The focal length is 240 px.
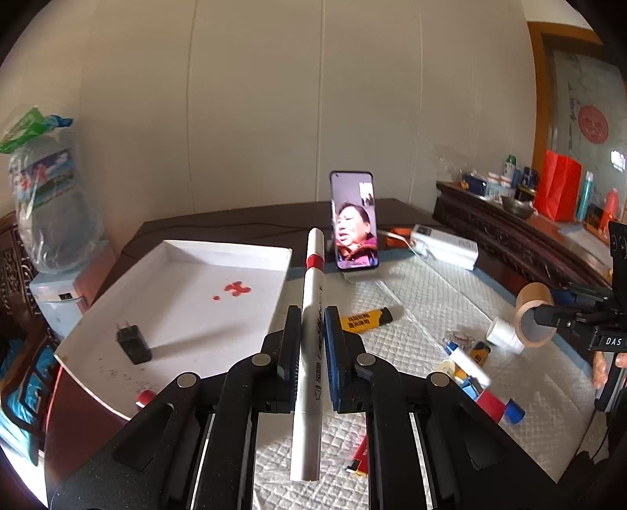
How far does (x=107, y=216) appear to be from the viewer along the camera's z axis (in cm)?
57.0

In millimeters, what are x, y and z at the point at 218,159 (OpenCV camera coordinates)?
(-265, -282, 624)

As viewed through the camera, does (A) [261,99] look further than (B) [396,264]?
Yes

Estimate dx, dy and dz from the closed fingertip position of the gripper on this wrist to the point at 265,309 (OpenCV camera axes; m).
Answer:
(-0.059, 0.034, 0.181)

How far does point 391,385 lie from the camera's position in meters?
0.065

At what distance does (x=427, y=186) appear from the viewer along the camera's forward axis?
2.845 ft

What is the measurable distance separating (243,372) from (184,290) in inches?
12.42

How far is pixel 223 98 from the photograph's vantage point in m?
0.540

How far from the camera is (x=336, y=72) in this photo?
0.581 m

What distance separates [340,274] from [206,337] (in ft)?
0.750

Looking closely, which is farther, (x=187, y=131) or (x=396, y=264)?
(x=187, y=131)

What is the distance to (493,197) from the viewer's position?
0.686 metres

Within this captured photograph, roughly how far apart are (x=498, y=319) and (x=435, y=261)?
21.0cm

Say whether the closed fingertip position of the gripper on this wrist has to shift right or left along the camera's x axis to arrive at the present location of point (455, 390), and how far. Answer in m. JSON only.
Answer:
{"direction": "right", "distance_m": 0.046}

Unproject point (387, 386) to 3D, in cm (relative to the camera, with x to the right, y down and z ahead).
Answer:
(2.4, 4.0, 6.5)

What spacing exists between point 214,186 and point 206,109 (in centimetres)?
23.5

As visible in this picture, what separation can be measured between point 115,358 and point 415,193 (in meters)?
1.008

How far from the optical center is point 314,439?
0.241 feet

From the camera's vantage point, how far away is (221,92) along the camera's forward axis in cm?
52.9

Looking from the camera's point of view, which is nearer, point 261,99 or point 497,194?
point 261,99

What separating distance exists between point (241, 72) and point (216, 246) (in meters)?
0.518

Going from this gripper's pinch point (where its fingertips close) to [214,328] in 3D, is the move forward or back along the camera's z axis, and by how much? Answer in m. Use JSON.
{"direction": "forward", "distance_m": 0.144}

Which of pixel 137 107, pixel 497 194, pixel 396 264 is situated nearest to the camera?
pixel 396 264

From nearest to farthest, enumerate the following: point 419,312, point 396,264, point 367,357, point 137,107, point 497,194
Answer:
1. point 367,357
2. point 419,312
3. point 396,264
4. point 137,107
5. point 497,194

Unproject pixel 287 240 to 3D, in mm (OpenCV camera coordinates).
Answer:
(-48, -35, 498)

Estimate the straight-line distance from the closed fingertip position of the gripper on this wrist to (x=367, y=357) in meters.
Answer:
0.055

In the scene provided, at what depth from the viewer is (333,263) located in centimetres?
42.1
